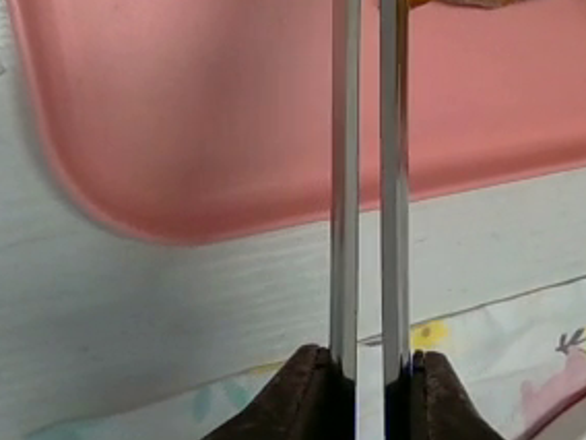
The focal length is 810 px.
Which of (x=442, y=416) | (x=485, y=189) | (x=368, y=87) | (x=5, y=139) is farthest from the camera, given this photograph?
(x=485, y=189)

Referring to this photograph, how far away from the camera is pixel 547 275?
26.2 centimetres

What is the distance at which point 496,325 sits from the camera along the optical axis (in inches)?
10.16

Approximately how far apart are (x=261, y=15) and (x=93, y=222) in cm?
6.8

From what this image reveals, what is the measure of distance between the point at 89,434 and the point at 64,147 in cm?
7.8

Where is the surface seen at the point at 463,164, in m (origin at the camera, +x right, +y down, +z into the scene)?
(0.051, -0.017, 0.240)

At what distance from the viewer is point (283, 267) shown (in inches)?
9.17

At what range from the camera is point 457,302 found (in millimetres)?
252

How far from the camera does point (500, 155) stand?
9.60 inches

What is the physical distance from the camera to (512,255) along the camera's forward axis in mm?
256

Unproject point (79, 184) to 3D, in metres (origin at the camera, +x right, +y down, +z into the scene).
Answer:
(-0.051, -0.008, 0.206)

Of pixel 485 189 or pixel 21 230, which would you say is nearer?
pixel 21 230

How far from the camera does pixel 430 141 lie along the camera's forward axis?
23.7 cm

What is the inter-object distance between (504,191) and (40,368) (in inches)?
5.67

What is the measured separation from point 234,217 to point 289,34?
0.051 meters

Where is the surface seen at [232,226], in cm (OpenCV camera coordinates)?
(-1.6, 0.2, 22.1)

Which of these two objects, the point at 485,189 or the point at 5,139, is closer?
the point at 5,139

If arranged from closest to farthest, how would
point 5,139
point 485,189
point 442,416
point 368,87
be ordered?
point 442,416 < point 5,139 < point 368,87 < point 485,189

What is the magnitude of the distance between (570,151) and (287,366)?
0.152 m

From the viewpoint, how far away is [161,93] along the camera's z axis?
0.697 feet

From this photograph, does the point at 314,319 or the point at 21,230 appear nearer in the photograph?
the point at 21,230

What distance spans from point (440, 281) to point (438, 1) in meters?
0.083

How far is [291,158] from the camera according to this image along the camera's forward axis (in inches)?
8.90
